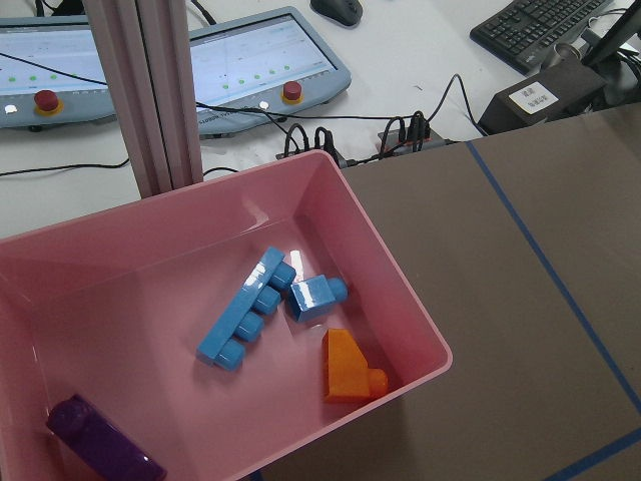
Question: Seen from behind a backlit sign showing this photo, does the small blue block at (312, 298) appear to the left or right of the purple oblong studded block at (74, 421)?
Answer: Left.

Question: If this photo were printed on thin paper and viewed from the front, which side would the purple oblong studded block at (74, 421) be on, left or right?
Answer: Left.

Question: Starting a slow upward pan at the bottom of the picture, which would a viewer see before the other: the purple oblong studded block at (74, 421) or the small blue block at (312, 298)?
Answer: The purple oblong studded block.

